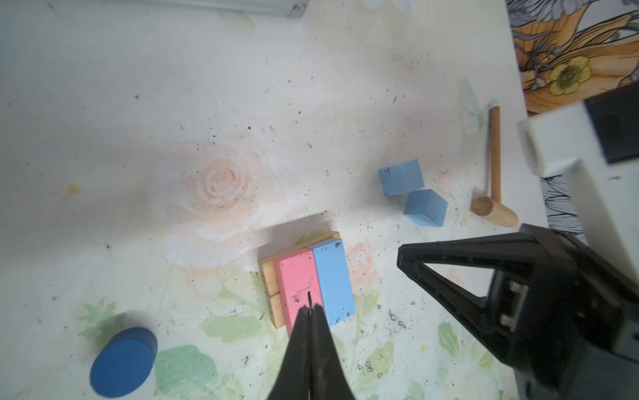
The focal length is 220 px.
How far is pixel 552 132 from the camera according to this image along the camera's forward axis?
0.111m

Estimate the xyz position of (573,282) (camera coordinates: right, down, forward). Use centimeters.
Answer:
(13.0, 4.2, 11.1)

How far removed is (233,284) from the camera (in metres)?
0.177

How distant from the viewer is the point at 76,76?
14.6 centimetres

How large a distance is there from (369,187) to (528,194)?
1.205 feet

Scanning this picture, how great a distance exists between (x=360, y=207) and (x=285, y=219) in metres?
0.084

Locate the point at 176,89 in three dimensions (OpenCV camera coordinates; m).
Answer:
(-0.103, -0.074, 0.171)

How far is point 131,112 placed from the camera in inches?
6.21

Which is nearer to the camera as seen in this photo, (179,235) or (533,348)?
(533,348)

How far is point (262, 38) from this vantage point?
20.6cm

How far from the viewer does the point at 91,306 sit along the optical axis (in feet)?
0.459

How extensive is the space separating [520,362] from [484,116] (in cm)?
35.3

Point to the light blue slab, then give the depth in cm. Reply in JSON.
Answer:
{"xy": [332, 277], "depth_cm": 18.3}

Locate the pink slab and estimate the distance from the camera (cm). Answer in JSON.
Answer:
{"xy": [299, 287], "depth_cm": 16.9}

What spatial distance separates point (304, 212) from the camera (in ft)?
0.685

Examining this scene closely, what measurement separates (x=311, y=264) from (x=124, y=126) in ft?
0.530

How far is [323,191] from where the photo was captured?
21.9 centimetres

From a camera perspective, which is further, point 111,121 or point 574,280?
point 111,121
